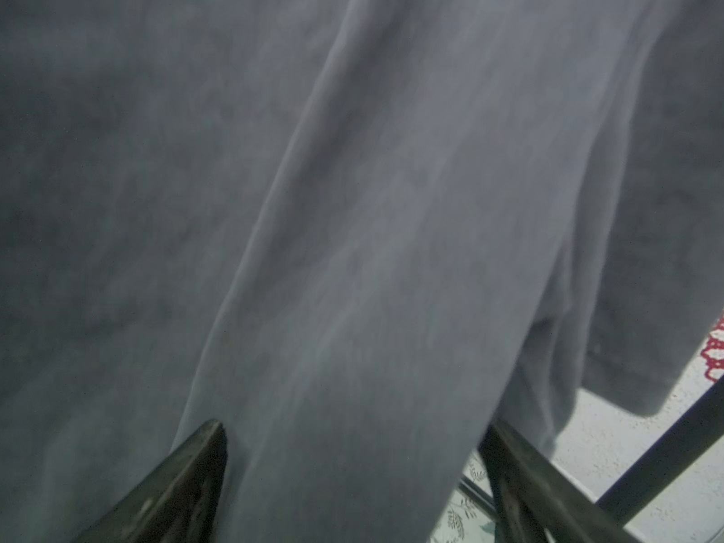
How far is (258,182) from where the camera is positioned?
0.329ft

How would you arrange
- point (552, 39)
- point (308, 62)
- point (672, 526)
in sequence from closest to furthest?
point (552, 39)
point (308, 62)
point (672, 526)

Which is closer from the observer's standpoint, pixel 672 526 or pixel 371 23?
pixel 371 23

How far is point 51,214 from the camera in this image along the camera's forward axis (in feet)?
0.296

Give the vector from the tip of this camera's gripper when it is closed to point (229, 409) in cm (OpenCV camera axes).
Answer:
(-4.4, -0.5, 0.8)

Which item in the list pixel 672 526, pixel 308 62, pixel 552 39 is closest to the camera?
pixel 552 39

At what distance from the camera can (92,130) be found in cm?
9.1

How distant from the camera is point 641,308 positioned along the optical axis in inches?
3.95

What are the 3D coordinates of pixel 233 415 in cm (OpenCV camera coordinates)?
(-4.4, 4.5, 10.3)

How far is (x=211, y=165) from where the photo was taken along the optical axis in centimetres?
9.9

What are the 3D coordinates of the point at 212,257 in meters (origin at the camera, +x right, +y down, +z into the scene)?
(-0.051, -0.004, 0.103)

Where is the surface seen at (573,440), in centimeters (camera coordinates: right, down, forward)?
(39.2, 29.3, 57.7)

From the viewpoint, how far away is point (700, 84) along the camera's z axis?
0.080 meters

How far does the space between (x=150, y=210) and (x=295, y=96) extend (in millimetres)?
59

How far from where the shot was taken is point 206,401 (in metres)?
0.107

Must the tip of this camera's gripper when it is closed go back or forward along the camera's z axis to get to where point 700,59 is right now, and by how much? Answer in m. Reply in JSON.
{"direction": "back", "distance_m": 0.017}

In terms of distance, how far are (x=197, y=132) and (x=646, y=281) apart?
151 millimetres

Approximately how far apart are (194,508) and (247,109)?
111 millimetres

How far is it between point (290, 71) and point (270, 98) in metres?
0.010

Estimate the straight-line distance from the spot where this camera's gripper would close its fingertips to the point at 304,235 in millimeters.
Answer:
62

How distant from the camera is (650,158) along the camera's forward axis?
0.089m

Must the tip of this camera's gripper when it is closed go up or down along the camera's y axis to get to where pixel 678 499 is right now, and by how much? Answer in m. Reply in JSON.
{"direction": "down", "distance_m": 0.303}

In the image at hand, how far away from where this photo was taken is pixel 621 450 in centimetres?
54.5

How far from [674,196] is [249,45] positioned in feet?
0.447

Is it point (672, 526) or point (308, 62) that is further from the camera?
point (672, 526)

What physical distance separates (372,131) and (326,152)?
15 millimetres
